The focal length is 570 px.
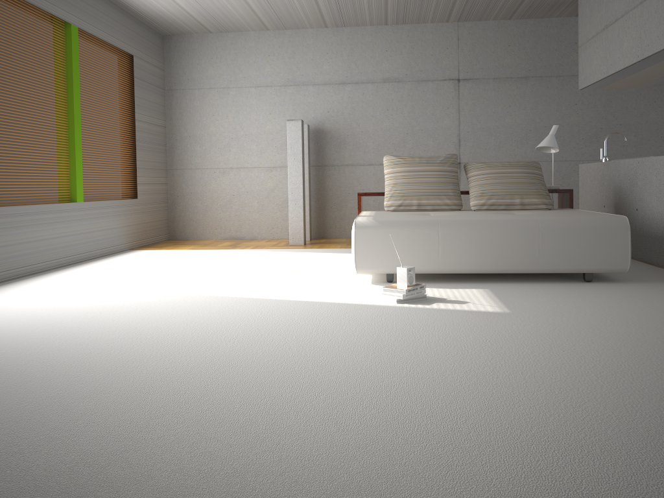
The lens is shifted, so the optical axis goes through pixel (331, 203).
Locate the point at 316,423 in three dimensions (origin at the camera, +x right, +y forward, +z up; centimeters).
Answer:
(-5, 194, -74)

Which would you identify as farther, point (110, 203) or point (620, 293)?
point (110, 203)

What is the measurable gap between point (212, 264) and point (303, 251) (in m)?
1.40

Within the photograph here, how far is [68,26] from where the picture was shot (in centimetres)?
620

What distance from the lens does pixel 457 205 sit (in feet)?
18.9

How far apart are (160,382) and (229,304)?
1.55 meters

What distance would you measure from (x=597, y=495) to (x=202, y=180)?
7876mm

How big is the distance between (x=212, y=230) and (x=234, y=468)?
24.1 ft

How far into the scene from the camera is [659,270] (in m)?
5.06

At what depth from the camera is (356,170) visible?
337 inches

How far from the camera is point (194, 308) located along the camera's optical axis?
3798 millimetres

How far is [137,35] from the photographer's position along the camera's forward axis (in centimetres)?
786

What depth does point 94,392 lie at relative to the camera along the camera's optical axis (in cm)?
227

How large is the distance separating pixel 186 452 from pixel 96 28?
244 inches

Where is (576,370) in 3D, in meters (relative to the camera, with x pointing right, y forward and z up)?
(1.04, 2.43, -0.71)

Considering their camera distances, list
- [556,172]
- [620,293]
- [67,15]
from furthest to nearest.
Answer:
[556,172] → [67,15] → [620,293]

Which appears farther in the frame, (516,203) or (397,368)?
(516,203)

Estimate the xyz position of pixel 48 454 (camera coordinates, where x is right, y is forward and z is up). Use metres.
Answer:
(-0.86, 1.75, -0.77)

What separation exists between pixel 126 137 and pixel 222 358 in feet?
19.7

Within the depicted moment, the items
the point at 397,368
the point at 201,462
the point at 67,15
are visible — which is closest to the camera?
the point at 201,462

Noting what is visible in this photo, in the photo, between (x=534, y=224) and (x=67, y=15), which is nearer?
(x=534, y=224)

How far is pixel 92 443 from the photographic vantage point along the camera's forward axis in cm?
181

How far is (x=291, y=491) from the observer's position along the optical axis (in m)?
1.51
